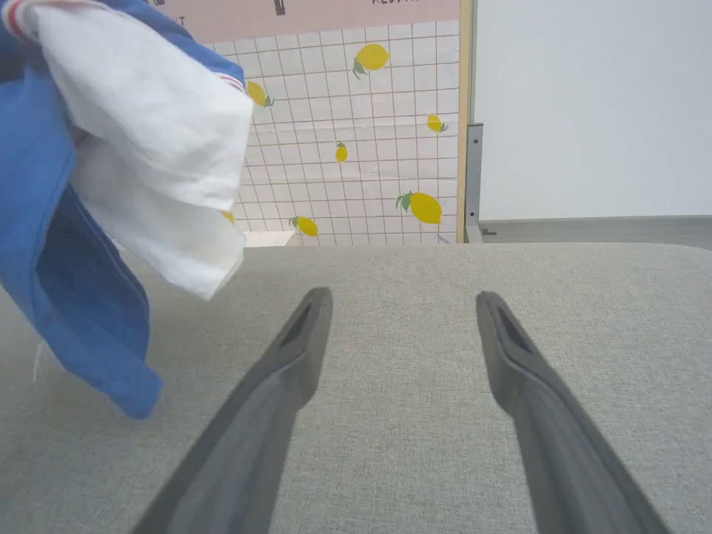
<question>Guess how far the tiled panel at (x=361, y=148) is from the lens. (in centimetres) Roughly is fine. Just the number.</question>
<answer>82</answer>
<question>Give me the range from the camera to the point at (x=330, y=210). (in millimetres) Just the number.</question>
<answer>914</answer>
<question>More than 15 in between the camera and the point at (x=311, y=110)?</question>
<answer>yes</answer>
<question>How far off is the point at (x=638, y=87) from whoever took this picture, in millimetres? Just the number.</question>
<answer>755</answer>
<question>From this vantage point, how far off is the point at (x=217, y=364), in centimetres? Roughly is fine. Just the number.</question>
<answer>30</answer>
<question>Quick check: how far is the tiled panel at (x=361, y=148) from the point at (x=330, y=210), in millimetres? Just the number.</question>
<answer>175</answer>
